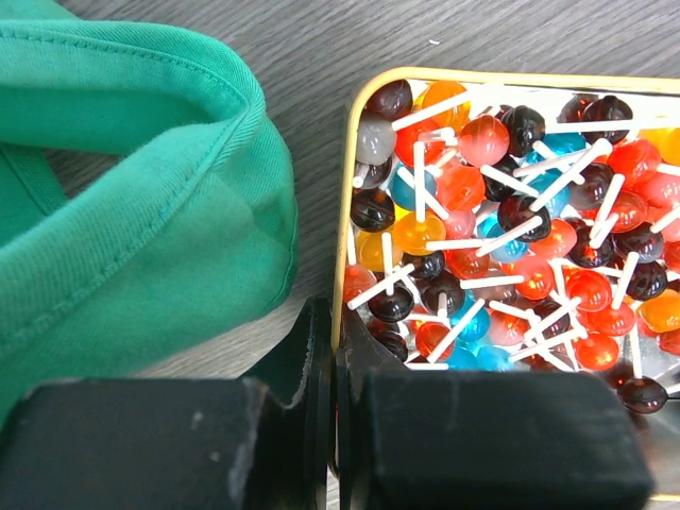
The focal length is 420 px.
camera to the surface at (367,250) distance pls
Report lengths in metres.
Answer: 0.139 m.
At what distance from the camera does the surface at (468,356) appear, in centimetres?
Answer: 14.9 cm.
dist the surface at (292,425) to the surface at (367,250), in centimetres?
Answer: 9.5 cm.
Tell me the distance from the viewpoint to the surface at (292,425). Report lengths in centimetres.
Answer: 4.7 cm.
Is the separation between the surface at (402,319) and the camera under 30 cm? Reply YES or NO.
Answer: YES.
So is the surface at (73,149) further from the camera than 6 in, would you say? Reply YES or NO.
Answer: NO.
